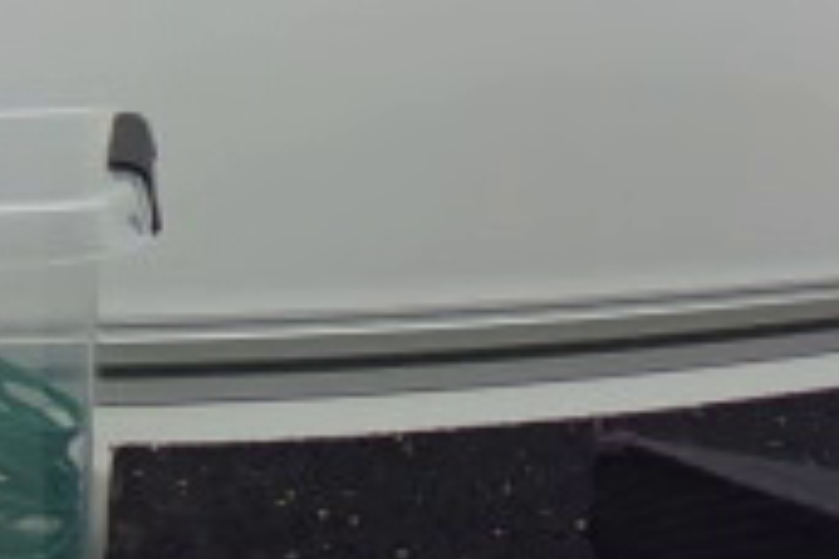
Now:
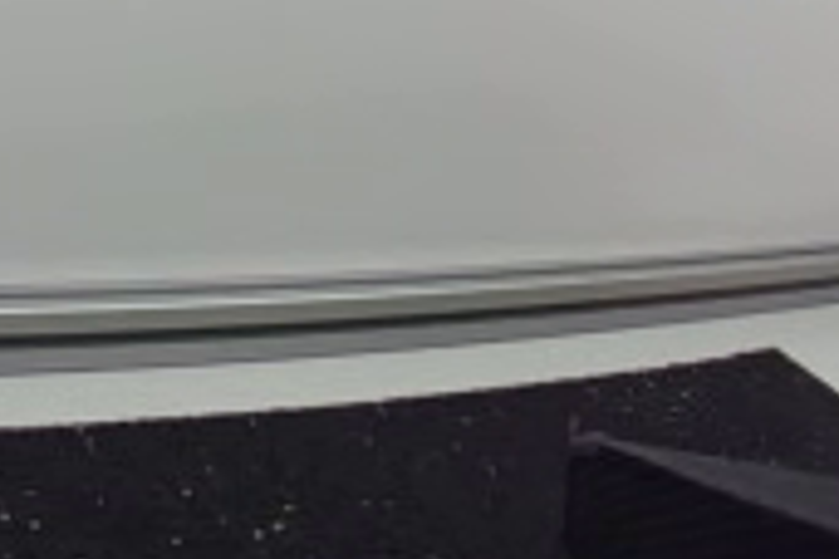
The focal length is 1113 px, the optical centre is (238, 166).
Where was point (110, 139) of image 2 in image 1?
[418, 161]
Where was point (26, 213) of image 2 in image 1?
[337, 238]
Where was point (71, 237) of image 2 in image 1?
[382, 262]
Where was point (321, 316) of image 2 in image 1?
[633, 333]
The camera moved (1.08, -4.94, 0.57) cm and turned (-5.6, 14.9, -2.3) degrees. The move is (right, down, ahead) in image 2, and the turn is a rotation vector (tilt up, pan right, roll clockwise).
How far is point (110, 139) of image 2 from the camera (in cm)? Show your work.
Same point in image 1: (418, 161)
Lens distortion: small
Corrected for the turn = (418, 161) rotated by (5.6, -14.9, 2.3) degrees = (129, 53)
Parallax in y = 53 - 139 = -86 px
Pixels from centre = 53 - 166 = -113 px
Depth = (focal length * move down - pixels from centre * move ahead) / parallax = (1113 * (-4.94) - (-113) * 0.57) / (-86) = (-5498.22 - (-64.41)) / (-86) = -5433.81 / (-86) = 63.2 cm
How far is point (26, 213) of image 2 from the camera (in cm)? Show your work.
Same point in image 1: (337, 238)
Lens distortion: small
Corrected for the turn = (337, 238) rotated by (5.6, -14.9, 2.3) degrees = (45, 127)
Parallax in y = 127 - 213 = -86 px
Pixels from centre = 127 - 166 = -39 px
Depth = (focal length * move down - pixels from centre * move ahead) / parallax = (1113 * (-4.94) - (-39) * 0.57) / (-86) = (-5498.22 - (-22.23)) / (-86) = -5475.99 / (-86) = 63.7 cm
